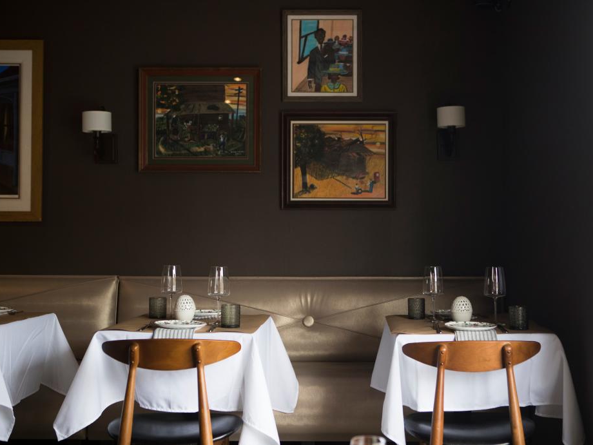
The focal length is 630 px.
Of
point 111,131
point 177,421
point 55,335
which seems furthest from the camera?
point 111,131

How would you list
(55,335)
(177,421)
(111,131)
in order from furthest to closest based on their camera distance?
(111,131) > (55,335) > (177,421)

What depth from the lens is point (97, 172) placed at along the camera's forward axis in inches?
167

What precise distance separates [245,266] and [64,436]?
1.80m

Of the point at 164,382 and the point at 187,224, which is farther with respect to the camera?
the point at 187,224

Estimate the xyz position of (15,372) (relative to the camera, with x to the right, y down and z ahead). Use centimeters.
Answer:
(-134, 71, 303)

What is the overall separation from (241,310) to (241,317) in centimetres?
76

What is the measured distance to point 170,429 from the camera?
245 centimetres

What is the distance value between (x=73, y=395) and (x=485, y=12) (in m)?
3.41

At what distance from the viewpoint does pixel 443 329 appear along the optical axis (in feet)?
9.59

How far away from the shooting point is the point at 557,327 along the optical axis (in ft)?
10.7

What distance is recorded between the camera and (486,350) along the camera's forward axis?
2263mm

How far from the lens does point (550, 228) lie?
3361 mm

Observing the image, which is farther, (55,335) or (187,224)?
(187,224)

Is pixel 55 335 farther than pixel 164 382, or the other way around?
pixel 55 335

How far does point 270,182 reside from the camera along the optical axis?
4224mm

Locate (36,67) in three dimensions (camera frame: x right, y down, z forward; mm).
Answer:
(-1735, -1034, 4237)

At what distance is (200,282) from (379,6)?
2.17 meters

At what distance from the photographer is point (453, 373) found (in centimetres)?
262

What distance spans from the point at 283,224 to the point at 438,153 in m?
1.13

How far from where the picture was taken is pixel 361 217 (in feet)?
13.8

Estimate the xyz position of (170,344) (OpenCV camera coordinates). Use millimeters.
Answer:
(-448, 435, 2257)

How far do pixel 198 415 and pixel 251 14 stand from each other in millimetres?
2740
